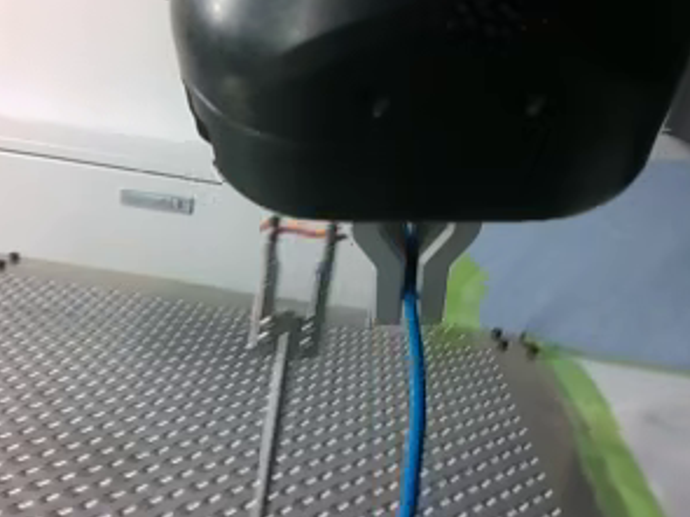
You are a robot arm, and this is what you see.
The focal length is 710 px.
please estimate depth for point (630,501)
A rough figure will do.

That's 45 cm.

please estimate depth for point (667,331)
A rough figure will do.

That's 88 cm.

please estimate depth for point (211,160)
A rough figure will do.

That's 120 cm.

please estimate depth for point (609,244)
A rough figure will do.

That's 102 cm.

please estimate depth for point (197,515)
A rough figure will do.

That's 37 cm.

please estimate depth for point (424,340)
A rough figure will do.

That's 68 cm.

